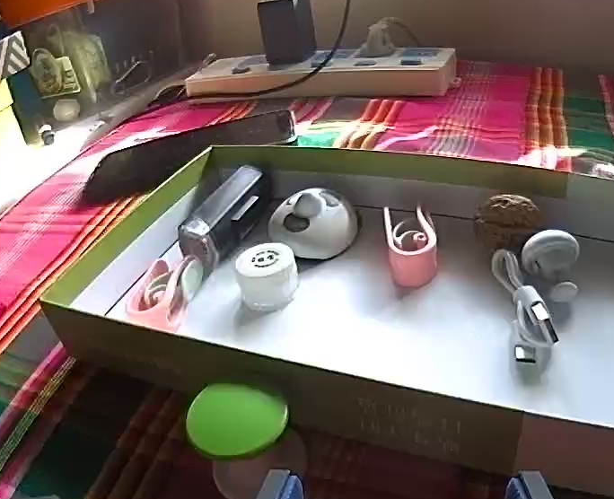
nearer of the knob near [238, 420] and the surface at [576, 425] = surface at [576, 425]
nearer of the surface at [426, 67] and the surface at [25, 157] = surface at [426, 67]
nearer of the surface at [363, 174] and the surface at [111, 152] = surface at [363, 174]
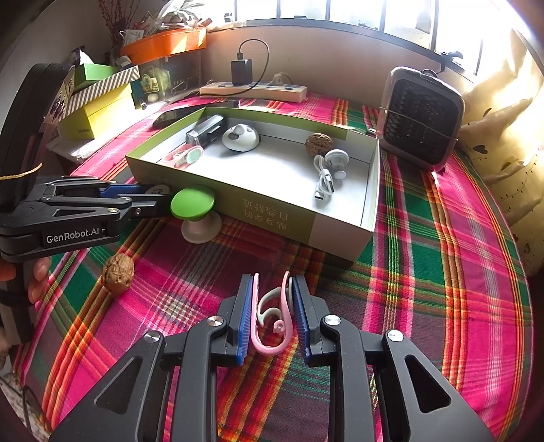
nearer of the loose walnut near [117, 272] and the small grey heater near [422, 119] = loose walnut
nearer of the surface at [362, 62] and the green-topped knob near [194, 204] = green-topped knob near [194, 204]
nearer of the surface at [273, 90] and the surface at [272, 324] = surface at [272, 324]
